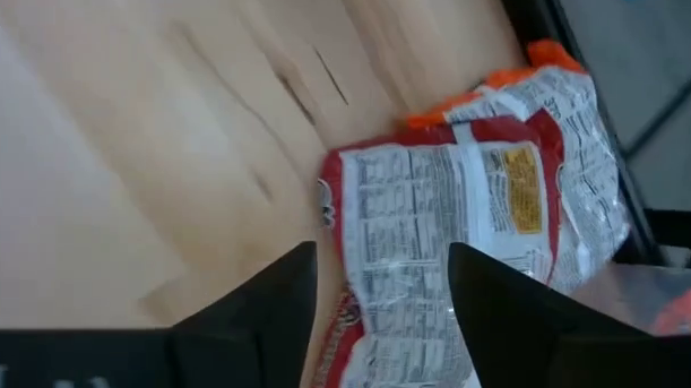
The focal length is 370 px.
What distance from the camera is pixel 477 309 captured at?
0.278 feet

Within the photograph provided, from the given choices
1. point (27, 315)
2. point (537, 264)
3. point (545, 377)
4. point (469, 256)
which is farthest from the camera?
point (537, 264)

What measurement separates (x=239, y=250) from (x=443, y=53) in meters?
0.148

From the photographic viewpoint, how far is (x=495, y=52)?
21.4cm

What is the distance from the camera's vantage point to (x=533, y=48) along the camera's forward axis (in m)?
0.220

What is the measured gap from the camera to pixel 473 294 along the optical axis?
0.087 meters

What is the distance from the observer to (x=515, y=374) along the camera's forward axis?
0.231 feet

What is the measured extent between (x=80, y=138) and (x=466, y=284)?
14.3 centimetres

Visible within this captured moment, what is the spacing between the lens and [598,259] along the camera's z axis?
0.626 ft

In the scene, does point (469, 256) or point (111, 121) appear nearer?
point (469, 256)

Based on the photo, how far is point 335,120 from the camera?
17.6 cm

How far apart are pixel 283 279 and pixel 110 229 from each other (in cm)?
9.8

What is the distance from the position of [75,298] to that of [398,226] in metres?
0.125

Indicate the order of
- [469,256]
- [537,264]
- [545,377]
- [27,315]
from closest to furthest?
1. [545,377]
2. [469,256]
3. [27,315]
4. [537,264]

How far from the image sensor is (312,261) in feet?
0.301

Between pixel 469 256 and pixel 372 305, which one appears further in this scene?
pixel 372 305

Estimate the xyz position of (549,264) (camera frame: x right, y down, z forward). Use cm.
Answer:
(9.5, 3.3, 17.0)

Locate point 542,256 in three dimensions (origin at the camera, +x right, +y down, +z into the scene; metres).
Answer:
(0.091, 0.029, 0.168)

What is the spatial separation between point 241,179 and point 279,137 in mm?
25

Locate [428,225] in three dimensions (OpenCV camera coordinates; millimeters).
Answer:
(35, 13, 154)

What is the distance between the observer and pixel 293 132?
0.552ft

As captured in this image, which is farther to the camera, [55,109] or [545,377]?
[55,109]

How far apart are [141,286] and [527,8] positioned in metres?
0.257
